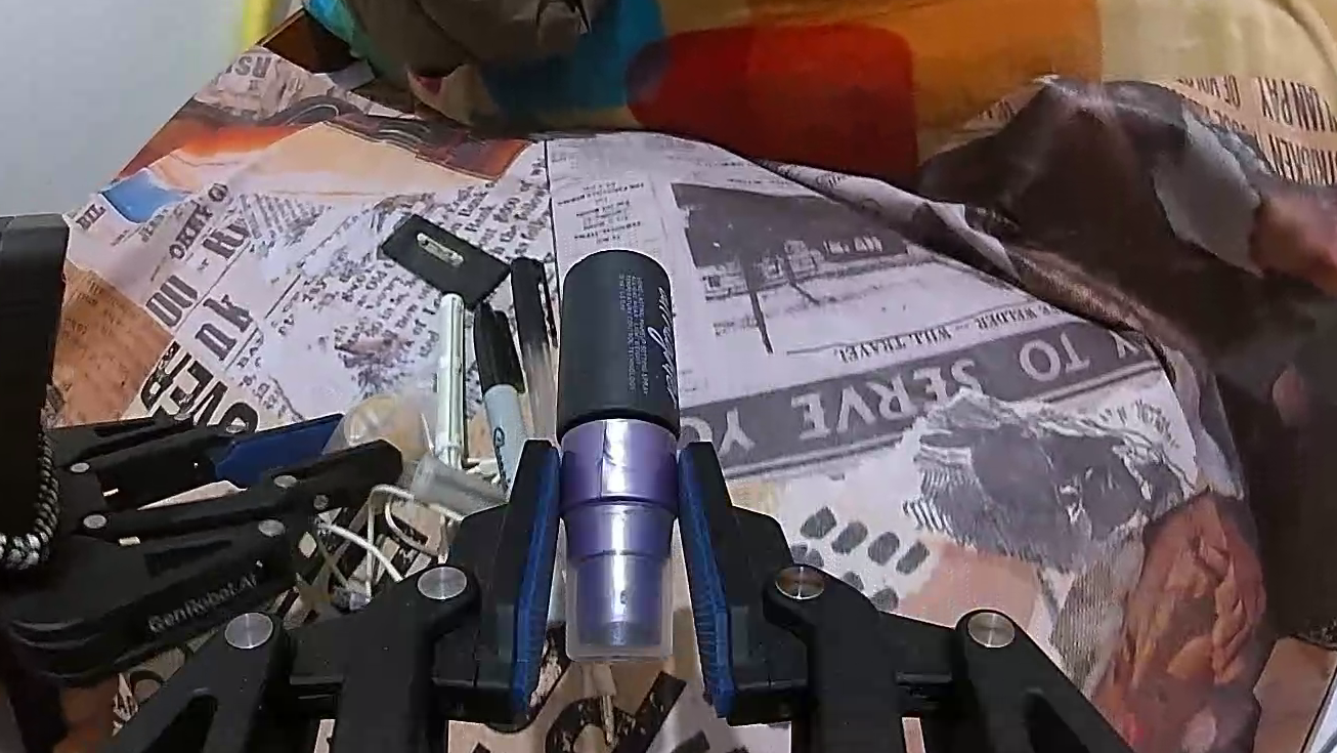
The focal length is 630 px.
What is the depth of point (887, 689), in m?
0.06
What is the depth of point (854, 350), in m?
0.20
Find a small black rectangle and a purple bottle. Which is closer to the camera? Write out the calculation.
Small black rectangle: pixel (454, 265), depth ≈ 27.3 cm
Purple bottle: pixel (618, 372), depth ≈ 12.5 cm
Depths: 12.5 < 27.3
Answer: purple bottle
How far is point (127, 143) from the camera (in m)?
0.94
